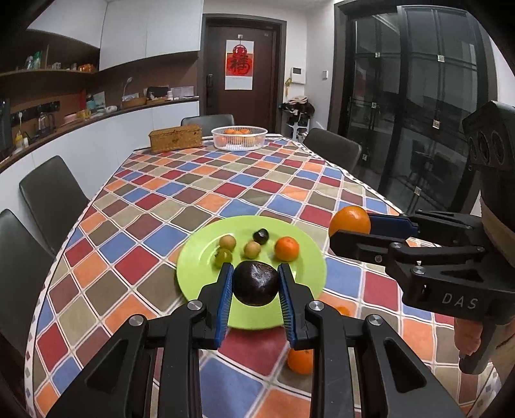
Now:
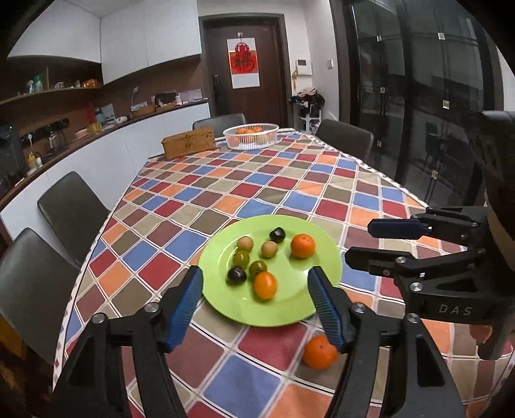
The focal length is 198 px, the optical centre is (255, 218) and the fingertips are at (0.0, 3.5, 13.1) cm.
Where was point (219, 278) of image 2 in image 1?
[199, 275]
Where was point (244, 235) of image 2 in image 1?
[226, 233]
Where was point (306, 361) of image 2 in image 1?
[291, 367]
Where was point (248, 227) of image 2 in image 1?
[231, 226]
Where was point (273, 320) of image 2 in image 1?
[255, 323]
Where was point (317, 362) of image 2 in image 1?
[302, 367]
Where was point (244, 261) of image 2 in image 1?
[227, 259]
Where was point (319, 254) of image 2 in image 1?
[303, 258]
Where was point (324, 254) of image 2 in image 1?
[308, 259]
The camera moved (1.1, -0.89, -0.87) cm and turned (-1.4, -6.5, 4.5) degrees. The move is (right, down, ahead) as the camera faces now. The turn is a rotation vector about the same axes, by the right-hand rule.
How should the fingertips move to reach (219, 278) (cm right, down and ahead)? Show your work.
In image 1: (199, 275)
Lens distortion: small
With the camera's turn undone = (199, 275) rotated by (1.4, 6.5, -4.5) degrees = (227, 272)
Disparity in x = 227 - 219 = 8 px, too small to triangulate
Depth by eye ≈ 28.1 cm
Right of the camera ≈ -5.3 cm
Down from the camera ≈ 8.9 cm
From the fingertips = (right, down, depth) - fingertips = (-5.3, 8.9, 28.1) - (0.0, 3.5, 13.1) = (-5.3, 5.4, 15.0) cm
If I closed now, would that point be between the fingertips? no
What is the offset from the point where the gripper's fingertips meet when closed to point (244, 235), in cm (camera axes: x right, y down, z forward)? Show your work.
In image 1: (226, 233)
Lens distortion: small
With the camera's turn undone = (226, 233) rotated by (1.4, 6.5, -4.5) degrees = (250, 229)
Disparity in x = 250 - 244 = 6 px, too small to triangulate
Depth by eye ≈ 35.6 cm
Right of the camera = (x - centre x) * depth / focal length = (244 - 255) * 35.6 / 198 = -2.0 cm
Down from the camera = (y - centre y) * depth / focal length = (235 - 218) * 35.6 / 198 = 3.1 cm
From the fingertips = (right, down, depth) - fingertips = (-2.0, 3.1, 35.6) - (0.0, 3.5, 13.1) = (-2.0, -0.4, 22.5) cm
If I closed now, would that point be between the fingertips? no
